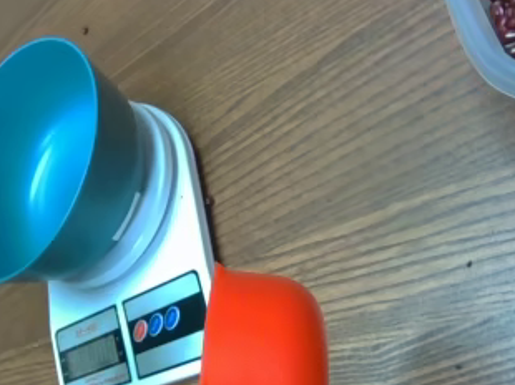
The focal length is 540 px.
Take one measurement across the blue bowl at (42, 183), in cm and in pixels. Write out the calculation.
Actual size ~ 15.9 cm
Edges: (43, 38), (43, 279)
Apparent size = 279 - 38 = 241 px
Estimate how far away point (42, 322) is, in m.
0.463
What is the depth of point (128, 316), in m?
0.373
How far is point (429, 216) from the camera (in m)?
0.285
